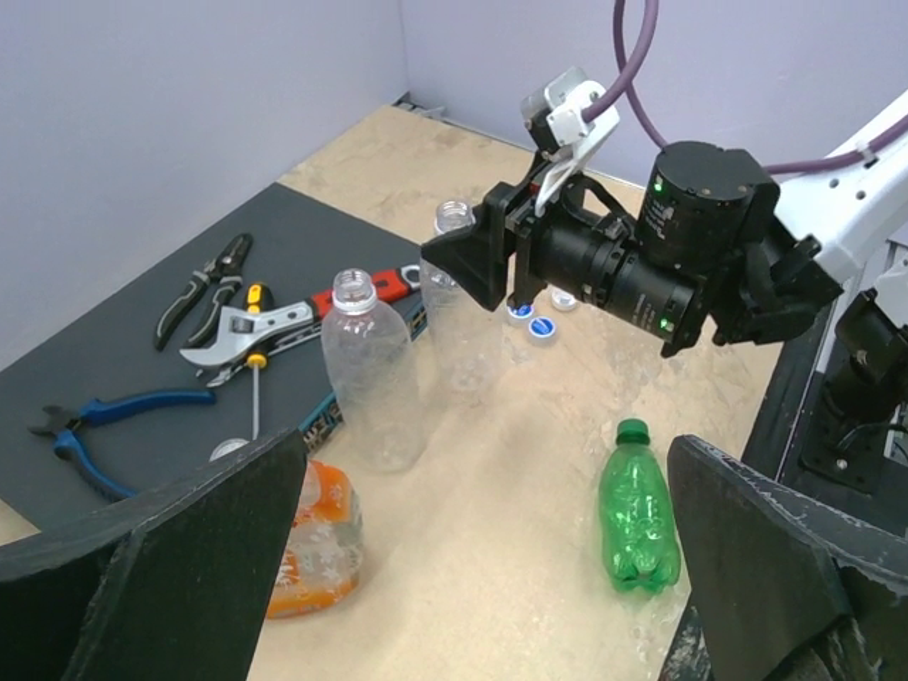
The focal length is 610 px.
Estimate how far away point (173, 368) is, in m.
0.59
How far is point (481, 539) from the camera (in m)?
0.54
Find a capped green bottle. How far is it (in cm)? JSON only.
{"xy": [637, 511], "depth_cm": 50.6}
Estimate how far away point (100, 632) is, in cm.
7.5
